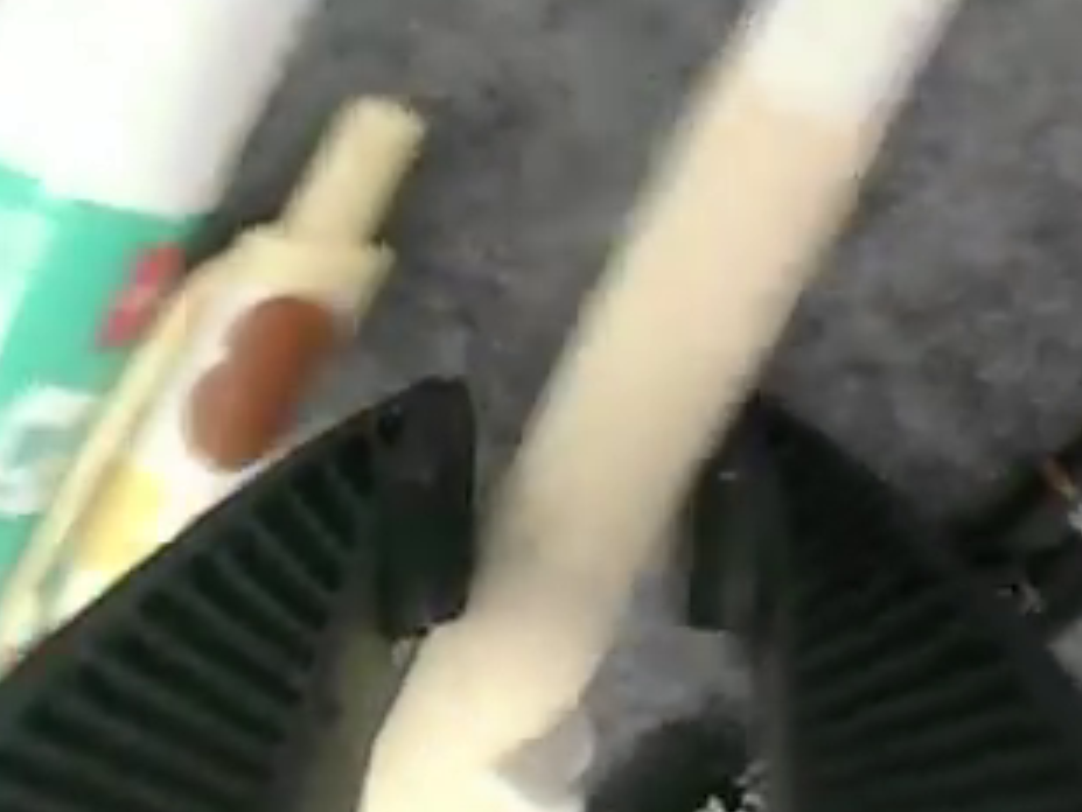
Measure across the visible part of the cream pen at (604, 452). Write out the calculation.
True span: about 1.3 cm
Edge pixels: (531, 419), (686, 491)
Span in pixels = sqrt((686 - 531)^2 + (491 - 419)^2) = 171 px
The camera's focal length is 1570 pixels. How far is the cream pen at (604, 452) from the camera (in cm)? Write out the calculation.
Distance = focal length * true span / span in pixels = 1570 * 1.3 / 171 = 11.9 cm
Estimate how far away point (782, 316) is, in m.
0.115
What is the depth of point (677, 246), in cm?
11.3
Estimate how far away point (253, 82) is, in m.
0.112
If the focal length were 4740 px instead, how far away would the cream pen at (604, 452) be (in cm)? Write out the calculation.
Distance = focal length * true span / span in pixels = 4740 * 1.3 / 171 = 36.0 cm
